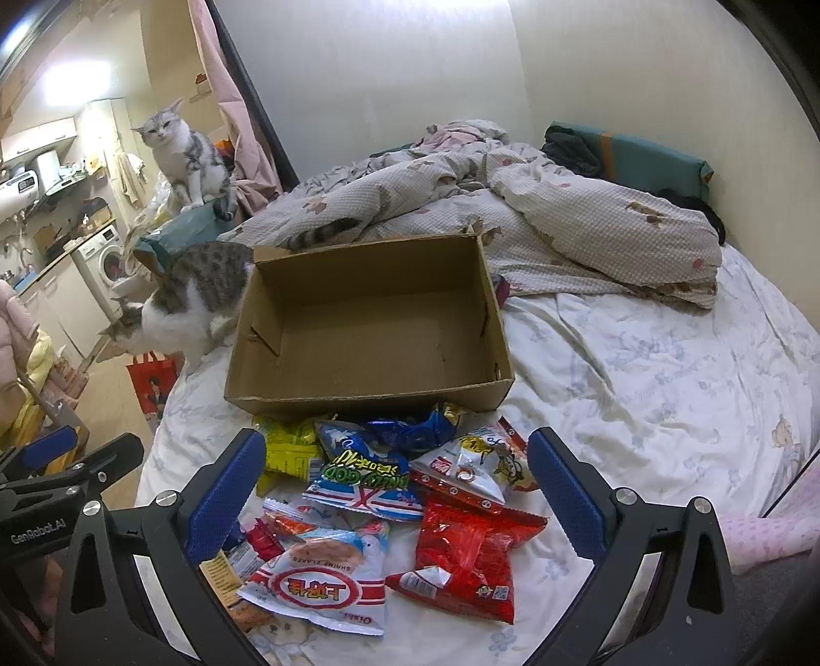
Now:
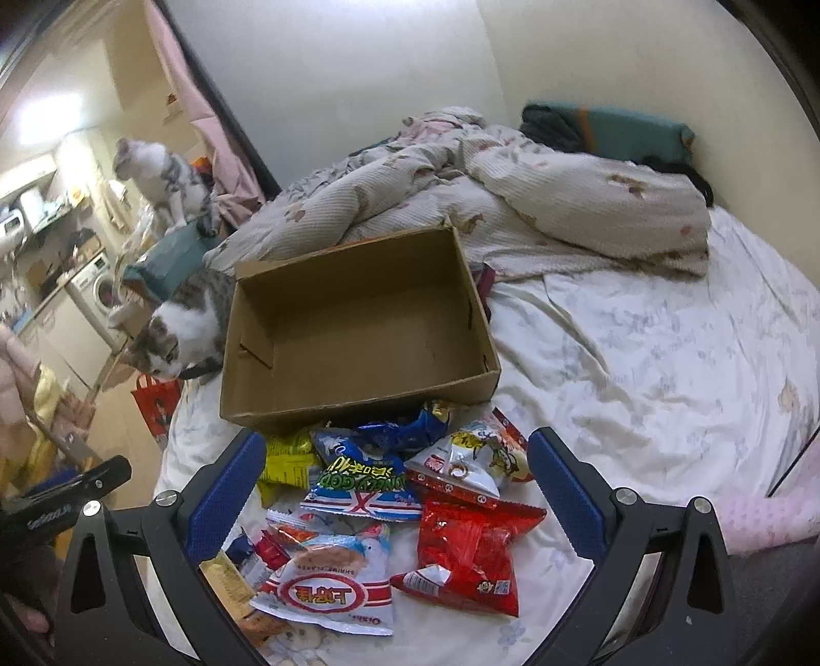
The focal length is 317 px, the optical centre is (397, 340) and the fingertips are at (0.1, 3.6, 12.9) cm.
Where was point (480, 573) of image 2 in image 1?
[480, 577]
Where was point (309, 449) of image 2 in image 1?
[312, 440]
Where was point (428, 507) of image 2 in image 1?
[430, 508]
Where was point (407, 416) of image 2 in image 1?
[417, 416]
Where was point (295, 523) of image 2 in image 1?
[293, 514]
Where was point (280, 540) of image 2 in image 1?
[275, 530]
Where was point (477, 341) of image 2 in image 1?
[490, 349]
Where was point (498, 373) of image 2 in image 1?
[511, 382]
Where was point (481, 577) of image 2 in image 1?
[481, 581]
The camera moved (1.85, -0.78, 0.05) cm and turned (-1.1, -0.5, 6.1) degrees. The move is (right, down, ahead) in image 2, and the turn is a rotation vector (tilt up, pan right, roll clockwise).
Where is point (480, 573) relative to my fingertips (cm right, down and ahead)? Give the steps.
Same point in image 1: (480, 577)
Lens distortion: too large to triangulate
Depth ≈ 16.9 cm
Right of the camera ≈ 5.7 cm
Down from the camera ≈ 16.1 cm
Offset = (right, down, depth) - fingertips = (5.7, 16.1, 16.9) - (0.1, 3.6, 12.9) = (5.6, 12.5, 4.0) cm
Between the fingers? no
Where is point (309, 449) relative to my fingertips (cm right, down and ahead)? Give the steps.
Same point in image 1: (312, 440)
Lens distortion: too large to triangulate
Depth ≈ 29.2 cm
Right of the camera ≈ -8.8 cm
Down from the camera ≈ 10.8 cm
Offset = (right, down, depth) - fingertips = (-8.8, 10.8, 29.2) - (0.1, 3.6, 12.9) = (-8.9, 7.2, 16.3) cm
Between the fingers? no
